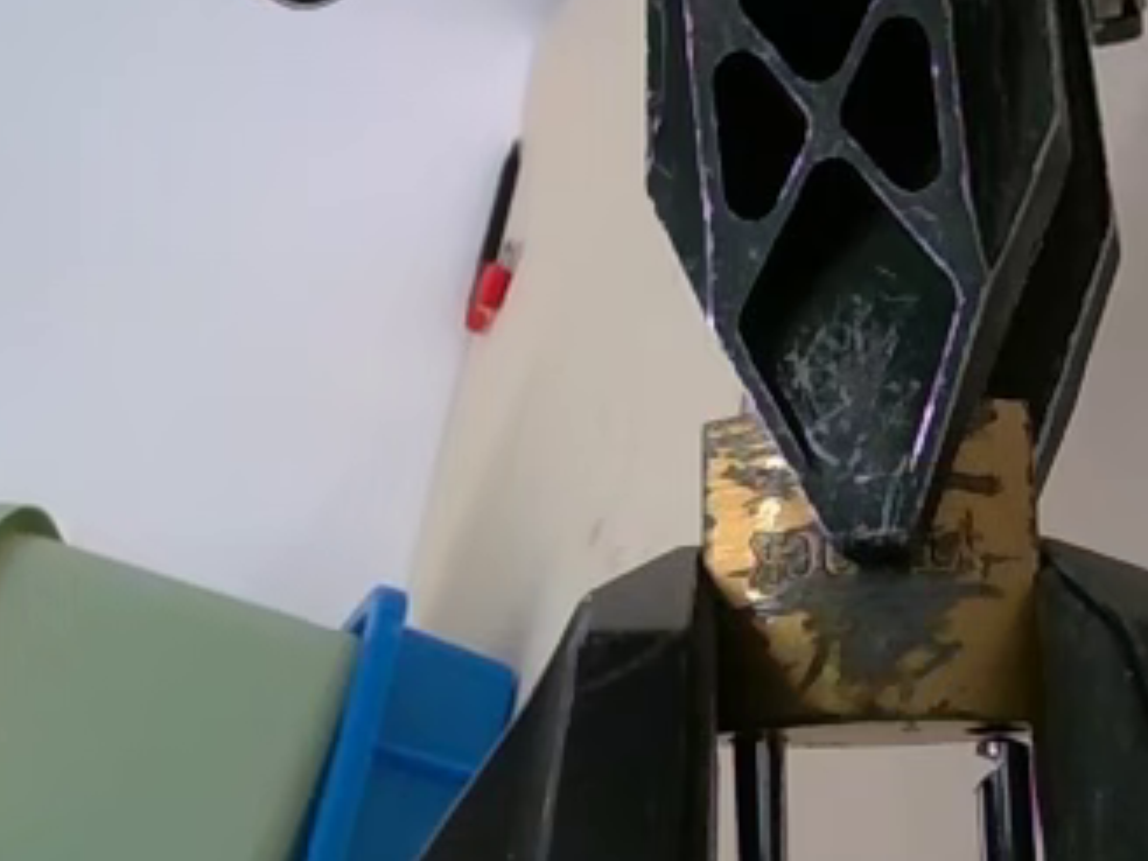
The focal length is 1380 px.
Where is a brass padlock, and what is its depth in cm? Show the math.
Location: (838, 649)
Endpoints: (717, 585), (1038, 566)
Size in pixels = √((1038 − 717)² + (585 − 566)²) = 322 px
Real size ≈ 2.1 cm
Distance = focal length × real size ÷ size in pixels = 1380 × 2.1 ÷ 322 = 9.0 cm
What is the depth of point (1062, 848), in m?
0.084
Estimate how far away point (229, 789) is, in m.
0.448
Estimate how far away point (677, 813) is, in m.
0.067
